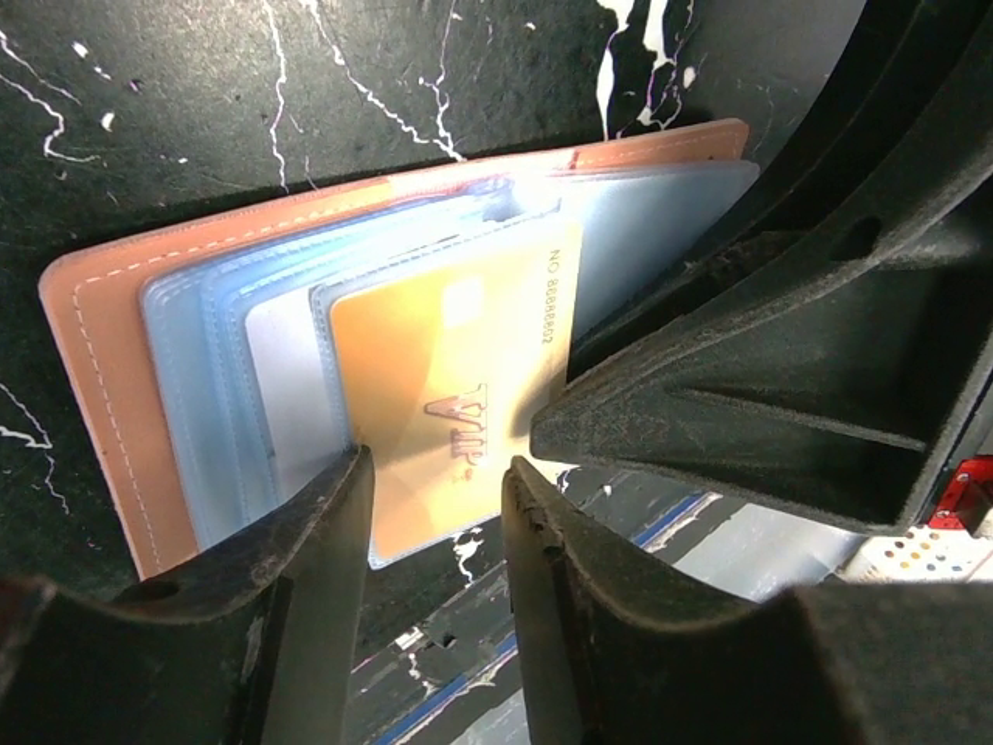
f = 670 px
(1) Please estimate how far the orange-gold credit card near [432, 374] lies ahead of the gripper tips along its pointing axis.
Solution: 0.011 metres along the approach axis.
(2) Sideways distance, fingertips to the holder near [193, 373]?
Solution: 0.039 metres left, roughly.
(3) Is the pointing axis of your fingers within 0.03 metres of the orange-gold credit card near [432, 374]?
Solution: Yes
